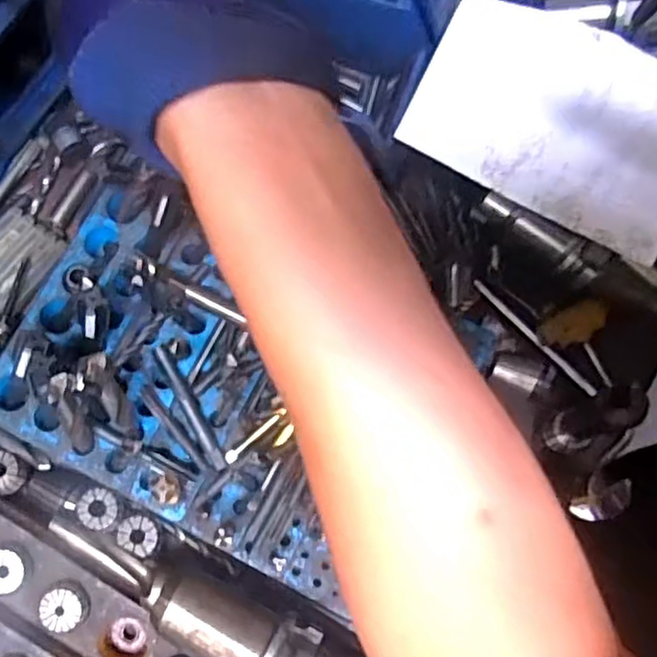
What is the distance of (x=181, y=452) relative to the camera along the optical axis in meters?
0.43

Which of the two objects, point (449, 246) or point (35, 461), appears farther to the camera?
point (449, 246)

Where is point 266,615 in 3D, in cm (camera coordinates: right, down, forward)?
(-3.8, 17.7, 39.5)

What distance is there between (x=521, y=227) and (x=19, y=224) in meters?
0.37

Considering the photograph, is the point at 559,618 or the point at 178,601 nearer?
the point at 559,618

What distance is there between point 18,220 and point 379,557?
0.40m

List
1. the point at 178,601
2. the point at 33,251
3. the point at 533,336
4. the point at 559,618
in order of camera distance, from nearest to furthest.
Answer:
the point at 559,618, the point at 178,601, the point at 33,251, the point at 533,336

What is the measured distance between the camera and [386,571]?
23.1 cm

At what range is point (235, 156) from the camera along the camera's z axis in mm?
225

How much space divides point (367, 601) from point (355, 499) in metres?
0.04

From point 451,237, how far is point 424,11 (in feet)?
0.52

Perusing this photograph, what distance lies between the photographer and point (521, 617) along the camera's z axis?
0.733ft

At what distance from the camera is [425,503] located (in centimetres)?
23.0

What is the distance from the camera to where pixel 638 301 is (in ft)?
1.74

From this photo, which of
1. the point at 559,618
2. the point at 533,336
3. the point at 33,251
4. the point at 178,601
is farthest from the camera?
the point at 533,336

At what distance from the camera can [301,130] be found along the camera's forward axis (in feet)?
0.77

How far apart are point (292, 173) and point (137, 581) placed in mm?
294

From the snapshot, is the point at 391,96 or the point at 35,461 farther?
the point at 391,96

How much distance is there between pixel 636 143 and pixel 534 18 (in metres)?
0.12

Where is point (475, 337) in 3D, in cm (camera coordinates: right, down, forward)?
(10.3, 1.0, 52.1)

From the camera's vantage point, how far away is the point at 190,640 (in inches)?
15.12

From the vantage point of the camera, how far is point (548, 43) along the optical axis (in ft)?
1.81

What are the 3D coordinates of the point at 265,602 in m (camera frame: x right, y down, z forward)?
(-0.040, 0.174, 0.407)
